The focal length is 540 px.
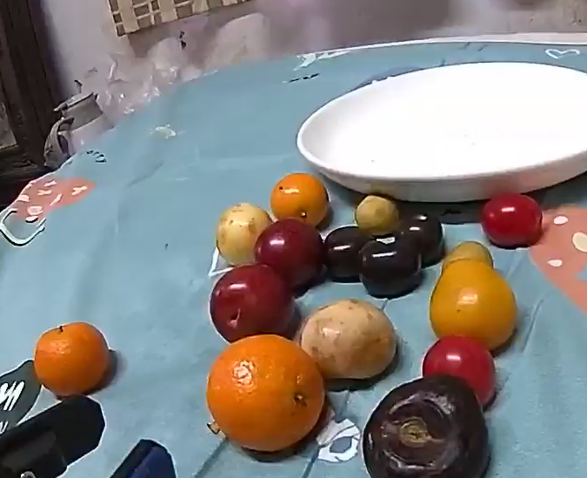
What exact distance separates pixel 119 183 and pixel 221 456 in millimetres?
391

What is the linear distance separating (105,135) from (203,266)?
0.459 metres

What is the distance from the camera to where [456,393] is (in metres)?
0.170

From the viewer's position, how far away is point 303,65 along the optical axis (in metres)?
0.765

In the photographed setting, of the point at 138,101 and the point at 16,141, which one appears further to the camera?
the point at 16,141

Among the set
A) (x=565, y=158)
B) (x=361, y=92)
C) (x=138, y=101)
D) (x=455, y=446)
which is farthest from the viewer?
(x=138, y=101)

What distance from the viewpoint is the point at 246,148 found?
51.7 centimetres

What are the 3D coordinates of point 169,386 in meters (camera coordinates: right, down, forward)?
(-0.064, 0.071, 0.256)

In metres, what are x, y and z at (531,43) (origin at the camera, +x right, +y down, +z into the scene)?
(0.299, -0.265, 0.619)

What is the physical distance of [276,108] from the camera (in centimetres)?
60.1

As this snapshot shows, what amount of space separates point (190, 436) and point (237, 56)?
133.3 centimetres

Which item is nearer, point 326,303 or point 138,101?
point 326,303

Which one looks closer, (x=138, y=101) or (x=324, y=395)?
(x=324, y=395)

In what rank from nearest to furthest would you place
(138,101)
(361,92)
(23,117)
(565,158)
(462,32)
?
(565,158), (361,92), (462,32), (138,101), (23,117)

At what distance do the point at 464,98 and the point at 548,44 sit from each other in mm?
251

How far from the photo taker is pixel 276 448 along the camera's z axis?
19.5 centimetres

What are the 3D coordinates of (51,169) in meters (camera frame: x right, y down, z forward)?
(-0.753, -0.223, 1.526)

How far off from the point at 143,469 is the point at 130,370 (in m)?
0.191

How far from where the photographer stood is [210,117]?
0.643 meters

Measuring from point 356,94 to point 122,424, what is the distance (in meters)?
0.356

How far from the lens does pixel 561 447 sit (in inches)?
6.22

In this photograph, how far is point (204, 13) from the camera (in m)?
1.377

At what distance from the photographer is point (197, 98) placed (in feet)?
2.417
